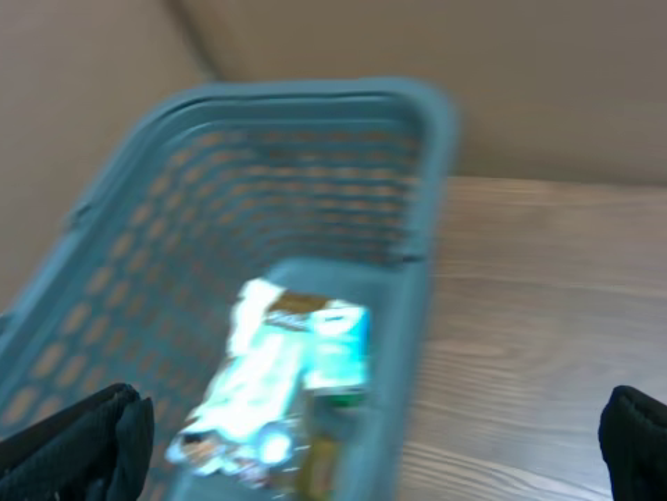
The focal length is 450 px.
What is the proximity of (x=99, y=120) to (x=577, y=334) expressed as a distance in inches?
24.37

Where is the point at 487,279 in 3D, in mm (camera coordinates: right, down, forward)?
(191, 35, 552)

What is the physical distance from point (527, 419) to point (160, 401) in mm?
373

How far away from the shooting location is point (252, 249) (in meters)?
0.57

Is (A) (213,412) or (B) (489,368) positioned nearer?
(A) (213,412)

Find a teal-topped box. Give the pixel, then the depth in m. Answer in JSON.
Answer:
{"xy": [339, 347], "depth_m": 0.402}

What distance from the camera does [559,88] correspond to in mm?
506

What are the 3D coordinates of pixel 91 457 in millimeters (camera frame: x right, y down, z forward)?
(-42, 36, 80)

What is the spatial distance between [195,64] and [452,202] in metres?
0.45

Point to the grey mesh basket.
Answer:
(317, 102)

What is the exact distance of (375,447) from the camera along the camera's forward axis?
0.22 metres

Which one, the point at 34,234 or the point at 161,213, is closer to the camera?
the point at 161,213

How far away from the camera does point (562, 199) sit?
0.59 m

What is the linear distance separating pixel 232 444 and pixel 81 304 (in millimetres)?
201

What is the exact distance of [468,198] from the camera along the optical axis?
630 millimetres

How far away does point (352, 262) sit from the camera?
573mm

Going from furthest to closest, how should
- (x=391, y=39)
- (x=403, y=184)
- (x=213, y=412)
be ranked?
(x=391, y=39) → (x=213, y=412) → (x=403, y=184)

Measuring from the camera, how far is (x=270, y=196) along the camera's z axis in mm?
524

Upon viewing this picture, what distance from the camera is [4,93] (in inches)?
18.68
